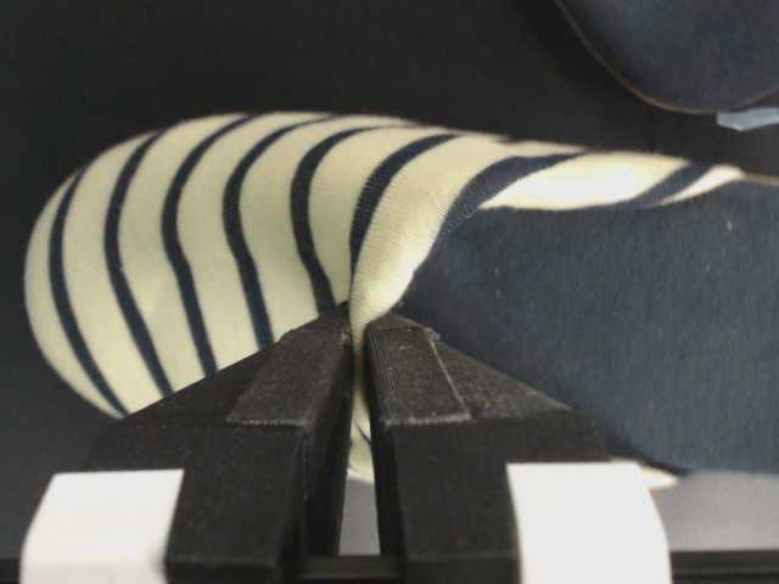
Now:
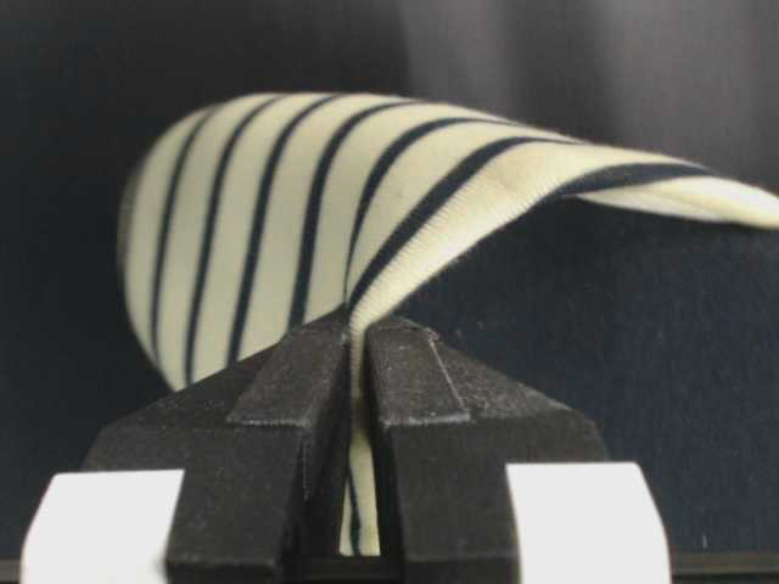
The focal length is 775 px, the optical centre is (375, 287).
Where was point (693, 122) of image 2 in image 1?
out of view
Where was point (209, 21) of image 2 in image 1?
out of view
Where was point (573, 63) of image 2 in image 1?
out of view
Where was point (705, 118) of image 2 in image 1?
out of view
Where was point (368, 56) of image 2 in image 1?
out of view
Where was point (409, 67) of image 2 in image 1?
out of view
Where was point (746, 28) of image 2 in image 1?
out of view
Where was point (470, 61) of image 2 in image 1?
out of view
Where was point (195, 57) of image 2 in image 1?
out of view
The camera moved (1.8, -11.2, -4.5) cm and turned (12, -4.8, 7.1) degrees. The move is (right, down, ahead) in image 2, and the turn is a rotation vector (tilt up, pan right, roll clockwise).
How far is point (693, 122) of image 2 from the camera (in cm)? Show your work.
Same point in image 1: out of view, so can't triangulate
Estimated depth ≈ 26.2 cm
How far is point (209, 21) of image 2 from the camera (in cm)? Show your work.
Same point in image 1: out of view, so can't triangulate
Estimated depth ≈ 27.1 cm
